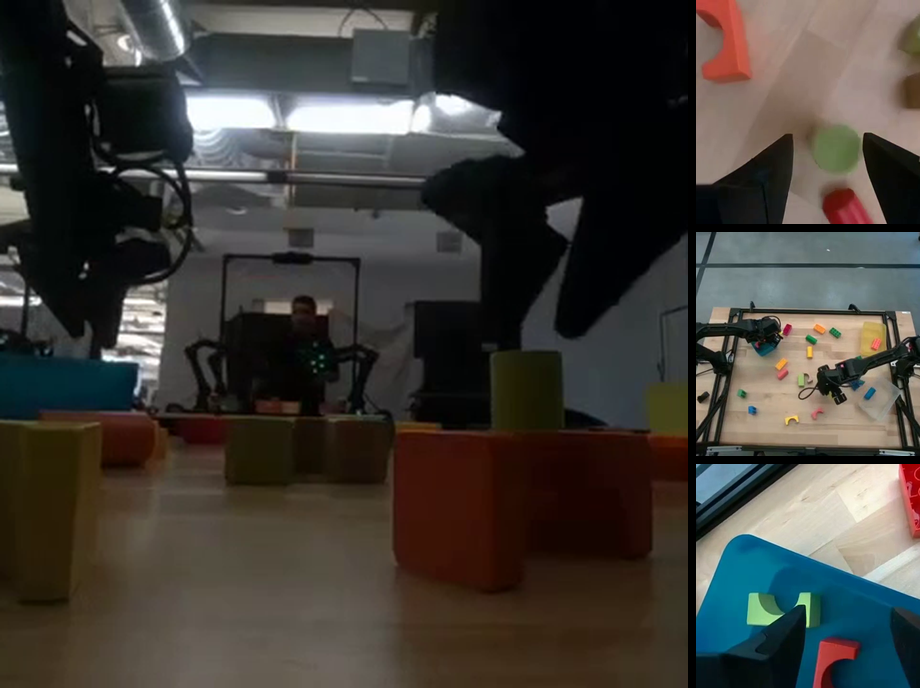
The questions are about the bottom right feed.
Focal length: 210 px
<question>Between the teal tray seen at column 874, row 610 and the red arch seen at column 825, row 654, which is nearer the lens?</question>
<answer>the red arch</answer>
<question>Which is nearer to the camera, would you say: the spot at pixel column 763, row 521 or the green arch seen at column 760, row 614?</question>
<answer>the green arch seen at column 760, row 614</answer>
<question>Is the camera more than 110 mm away from the spot at pixel column 760, row 650? Return a boolean.</question>
<answer>false</answer>
